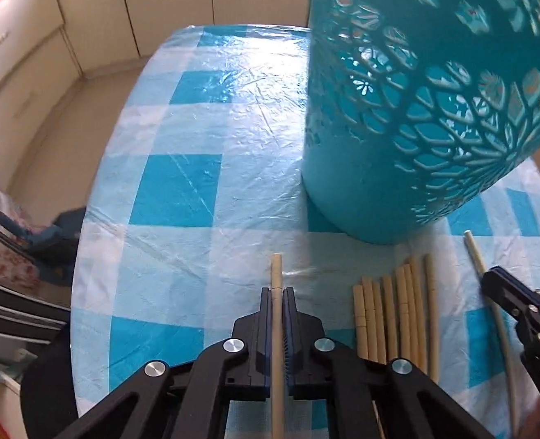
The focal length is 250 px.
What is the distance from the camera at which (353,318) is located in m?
0.124

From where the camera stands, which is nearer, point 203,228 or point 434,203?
point 434,203

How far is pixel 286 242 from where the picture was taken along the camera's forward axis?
0.142 metres

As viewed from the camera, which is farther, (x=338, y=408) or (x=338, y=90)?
(x=338, y=90)

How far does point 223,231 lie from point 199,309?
46 mm

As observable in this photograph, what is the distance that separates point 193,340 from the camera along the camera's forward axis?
114 mm

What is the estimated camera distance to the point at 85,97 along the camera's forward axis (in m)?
0.865

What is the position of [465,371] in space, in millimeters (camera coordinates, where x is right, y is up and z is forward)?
(128, -97, 104)

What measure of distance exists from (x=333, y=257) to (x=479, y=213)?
0.145 meters

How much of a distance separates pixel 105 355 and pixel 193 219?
0.097 meters

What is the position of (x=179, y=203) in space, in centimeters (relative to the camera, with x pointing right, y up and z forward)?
(-5.6, 1.0, 14.9)

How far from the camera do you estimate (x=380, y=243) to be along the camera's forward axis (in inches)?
5.53

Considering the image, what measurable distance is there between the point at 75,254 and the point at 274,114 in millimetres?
475

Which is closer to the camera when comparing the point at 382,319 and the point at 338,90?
the point at 338,90

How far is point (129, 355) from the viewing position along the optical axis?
10.6 cm

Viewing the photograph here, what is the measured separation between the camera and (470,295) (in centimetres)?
12.9

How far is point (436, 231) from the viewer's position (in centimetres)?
15.0
